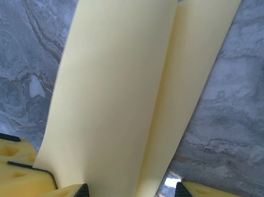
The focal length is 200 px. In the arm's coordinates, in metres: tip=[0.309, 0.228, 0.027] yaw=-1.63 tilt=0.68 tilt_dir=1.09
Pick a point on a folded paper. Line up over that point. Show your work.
Folded paper: at (119, 98)
Where the gripper would land: (142, 184)
Error right in the image ≈ -0.009 m
Error up in the image ≈ 0.044 m
Image right, in the arm's axes = (cos(yaw), sin(yaw)) = (cos(-1.63), sin(-1.63)) = (-0.059, -0.998)
Image up, in the arm's axes = (-sin(yaw), cos(yaw)) = (0.998, -0.059)
Move = error right * image right + error up * image up = -0.009 * (-0.059, -0.998) + 0.044 * (0.998, -0.059) = (0.044, 0.006) m
New position = tip + move = (0.309, 0.228) + (0.044, 0.006) = (0.353, 0.234) m
Length of the move = sqrt(0.044^2 + 0.006^2) = 0.044 m
Already lined up (within 0.02 m)? 0.044 >= 0.02, so no
